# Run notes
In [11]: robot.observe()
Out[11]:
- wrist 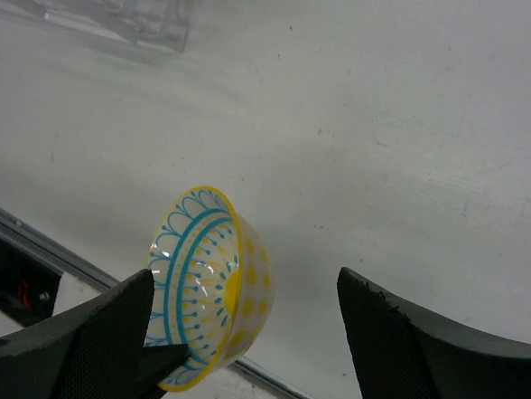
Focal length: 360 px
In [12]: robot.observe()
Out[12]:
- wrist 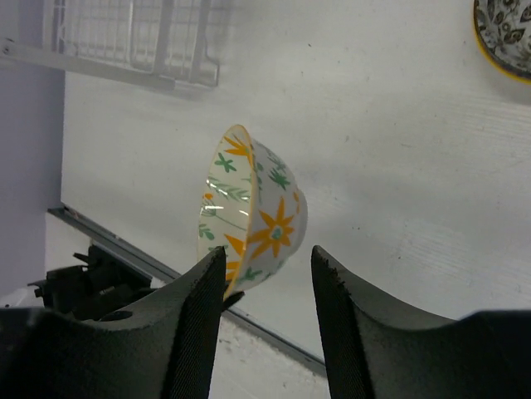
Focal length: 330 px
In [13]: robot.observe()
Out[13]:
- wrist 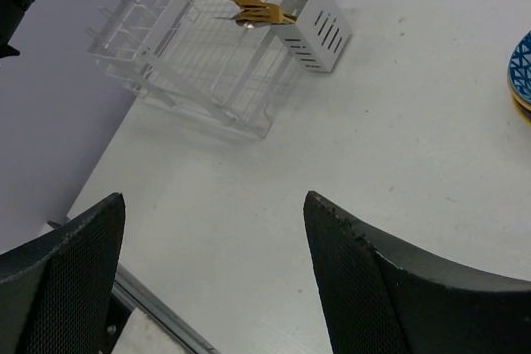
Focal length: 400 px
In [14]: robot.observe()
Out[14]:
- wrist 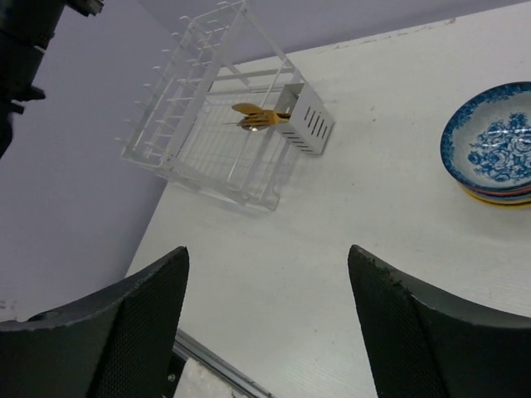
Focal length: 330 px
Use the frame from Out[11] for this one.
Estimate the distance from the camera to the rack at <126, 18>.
The depth is 35.8 cm.

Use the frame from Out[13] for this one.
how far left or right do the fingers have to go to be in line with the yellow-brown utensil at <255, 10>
4.6 cm right or so.

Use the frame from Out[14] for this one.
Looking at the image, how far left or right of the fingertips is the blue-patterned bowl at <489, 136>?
Something like 25.0 cm right.

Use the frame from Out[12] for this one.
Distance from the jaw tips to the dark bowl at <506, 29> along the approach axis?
Something like 16.4 cm.

